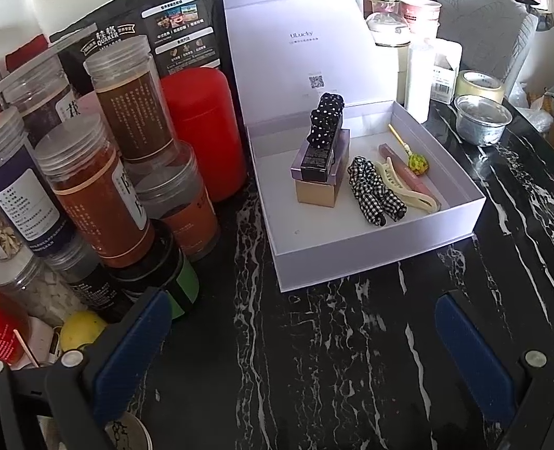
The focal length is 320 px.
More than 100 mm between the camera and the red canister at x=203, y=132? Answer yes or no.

Yes.

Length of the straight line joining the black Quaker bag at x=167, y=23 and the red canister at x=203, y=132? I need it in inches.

About 6.8 in.

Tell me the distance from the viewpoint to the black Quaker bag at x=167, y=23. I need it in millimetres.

About 335 mm.

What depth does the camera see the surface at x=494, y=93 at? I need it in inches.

About 17.4 in.

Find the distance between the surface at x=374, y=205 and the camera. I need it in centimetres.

About 33.3 cm.

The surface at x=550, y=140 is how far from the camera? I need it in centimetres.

About 131.2 cm.

